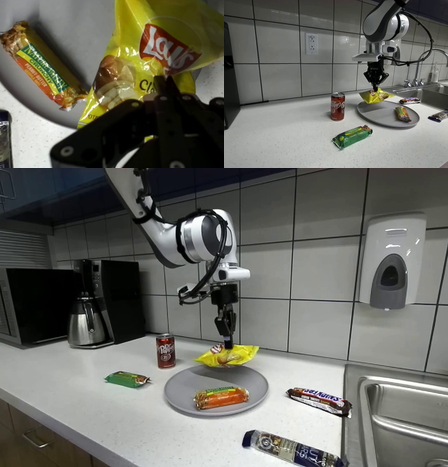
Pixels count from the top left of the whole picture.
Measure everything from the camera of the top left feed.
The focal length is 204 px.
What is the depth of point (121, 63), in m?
0.174
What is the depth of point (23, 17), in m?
0.237
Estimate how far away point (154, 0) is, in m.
0.144
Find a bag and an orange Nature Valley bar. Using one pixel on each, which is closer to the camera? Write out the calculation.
Bag: at (127, 33), depth ≈ 16.1 cm
Orange Nature Valley bar: at (40, 66), depth ≈ 23.6 cm
Depths: 16.1 < 23.6
Closer: bag
